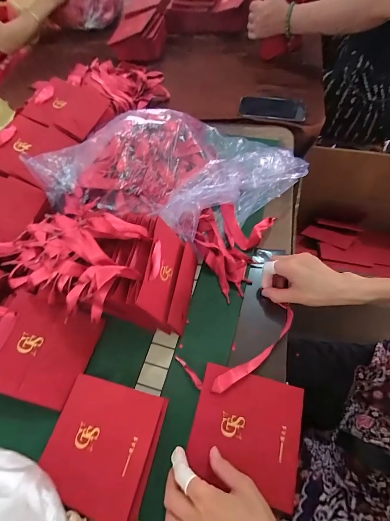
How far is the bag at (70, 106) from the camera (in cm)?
66.3
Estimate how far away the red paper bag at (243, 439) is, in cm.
38.1
